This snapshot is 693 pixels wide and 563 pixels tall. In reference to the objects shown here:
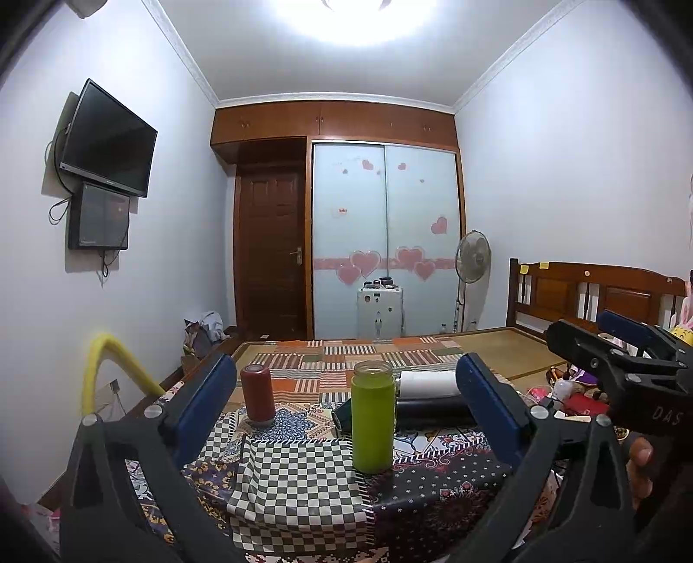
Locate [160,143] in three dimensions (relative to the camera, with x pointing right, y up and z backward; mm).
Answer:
(-1283, 923, -1317)

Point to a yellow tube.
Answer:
[106,342]

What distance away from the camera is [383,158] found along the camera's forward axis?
237.5cm

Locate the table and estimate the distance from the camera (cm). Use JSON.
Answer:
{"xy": [299, 490], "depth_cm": 28.9}

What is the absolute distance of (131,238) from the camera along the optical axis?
45.43 inches

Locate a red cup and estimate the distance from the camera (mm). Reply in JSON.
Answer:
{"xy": [257, 393], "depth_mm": 447}

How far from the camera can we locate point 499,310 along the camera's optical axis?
6.305 feet

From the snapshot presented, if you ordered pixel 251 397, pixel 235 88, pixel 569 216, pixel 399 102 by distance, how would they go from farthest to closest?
pixel 399 102, pixel 235 88, pixel 569 216, pixel 251 397

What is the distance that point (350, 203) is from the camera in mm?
2394

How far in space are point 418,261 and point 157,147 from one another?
7.832 feet

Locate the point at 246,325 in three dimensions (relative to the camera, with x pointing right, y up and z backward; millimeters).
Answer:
(-1202, -565, -2978)

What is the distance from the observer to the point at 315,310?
2437mm

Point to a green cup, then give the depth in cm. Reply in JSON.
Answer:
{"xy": [373, 417], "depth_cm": 32.2}

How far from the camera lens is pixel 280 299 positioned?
117.48 inches

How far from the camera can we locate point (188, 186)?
1853mm

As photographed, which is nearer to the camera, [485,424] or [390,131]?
[485,424]

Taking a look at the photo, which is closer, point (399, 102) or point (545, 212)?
point (545, 212)

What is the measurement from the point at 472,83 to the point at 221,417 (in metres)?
2.88

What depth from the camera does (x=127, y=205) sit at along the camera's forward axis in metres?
1.01

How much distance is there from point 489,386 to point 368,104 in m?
2.85

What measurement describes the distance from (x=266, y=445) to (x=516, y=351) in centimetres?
140.6
